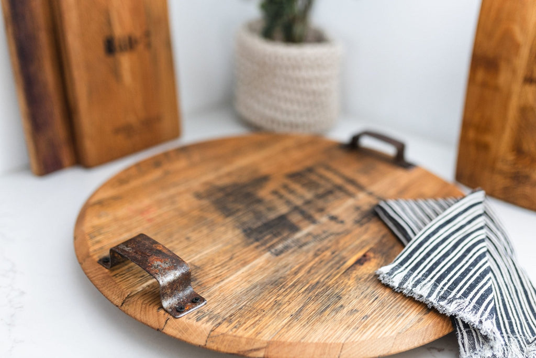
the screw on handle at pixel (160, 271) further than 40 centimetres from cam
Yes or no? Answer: Yes
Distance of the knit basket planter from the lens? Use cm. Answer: Around 134.2 centimetres
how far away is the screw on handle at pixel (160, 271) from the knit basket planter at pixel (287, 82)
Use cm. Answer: Around 52.2 centimetres
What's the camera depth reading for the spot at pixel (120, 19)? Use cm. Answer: Around 122.9 centimetres
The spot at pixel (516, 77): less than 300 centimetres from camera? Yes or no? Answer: Yes
